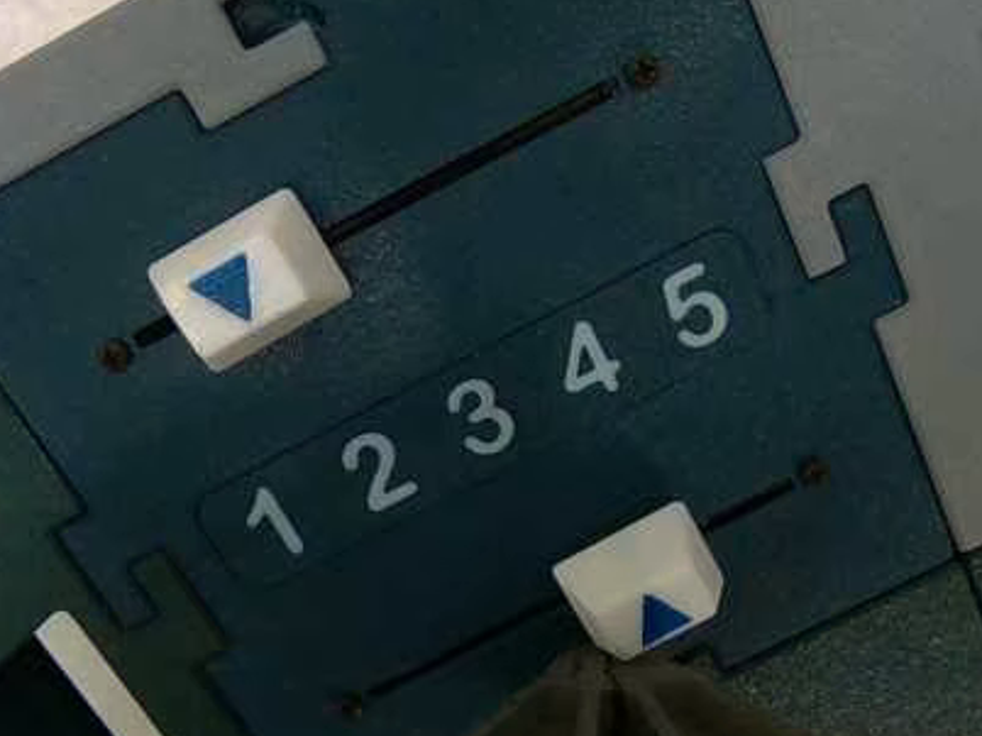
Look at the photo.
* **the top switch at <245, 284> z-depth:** 11.4 cm
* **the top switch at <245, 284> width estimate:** 1.8 cm
